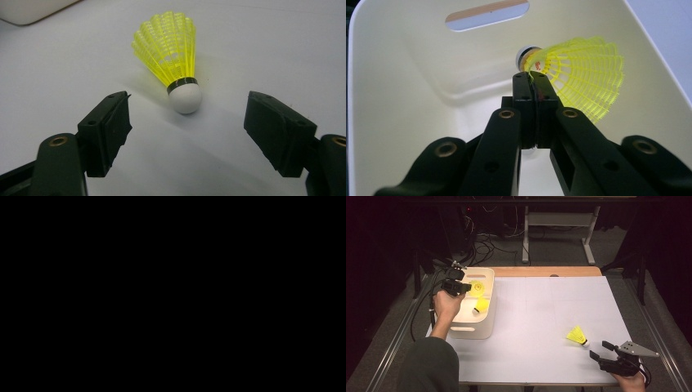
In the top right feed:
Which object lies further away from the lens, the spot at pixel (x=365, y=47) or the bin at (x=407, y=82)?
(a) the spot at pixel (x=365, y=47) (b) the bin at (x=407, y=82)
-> b
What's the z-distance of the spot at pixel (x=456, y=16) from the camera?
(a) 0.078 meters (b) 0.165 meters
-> b
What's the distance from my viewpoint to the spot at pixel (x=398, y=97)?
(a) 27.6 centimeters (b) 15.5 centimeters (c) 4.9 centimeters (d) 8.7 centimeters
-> b
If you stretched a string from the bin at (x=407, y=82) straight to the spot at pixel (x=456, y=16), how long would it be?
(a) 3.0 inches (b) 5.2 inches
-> a
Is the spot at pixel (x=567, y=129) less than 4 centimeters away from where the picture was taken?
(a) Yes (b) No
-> b
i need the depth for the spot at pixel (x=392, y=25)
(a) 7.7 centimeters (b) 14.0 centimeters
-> b
